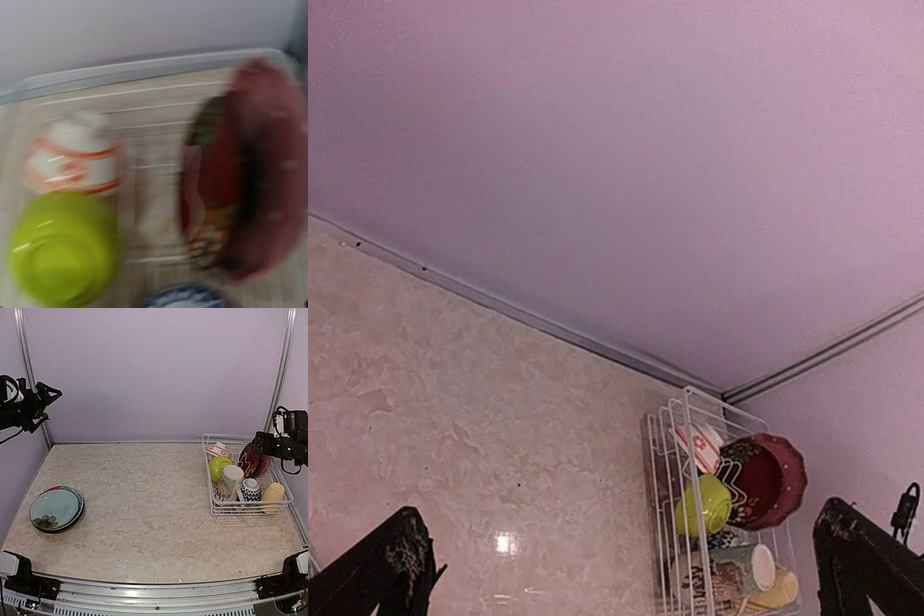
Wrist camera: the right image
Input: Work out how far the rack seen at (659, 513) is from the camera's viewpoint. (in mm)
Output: 698mm or so.
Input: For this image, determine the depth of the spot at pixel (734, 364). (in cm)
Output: Roughly 97.0cm.
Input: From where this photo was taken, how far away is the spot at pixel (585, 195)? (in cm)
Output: Maybe 54.9cm.
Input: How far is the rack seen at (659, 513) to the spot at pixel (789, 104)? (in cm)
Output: Around 63.4cm.
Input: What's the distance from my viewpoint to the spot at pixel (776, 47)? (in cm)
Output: That's 39.5cm.
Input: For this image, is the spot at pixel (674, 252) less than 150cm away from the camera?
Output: yes
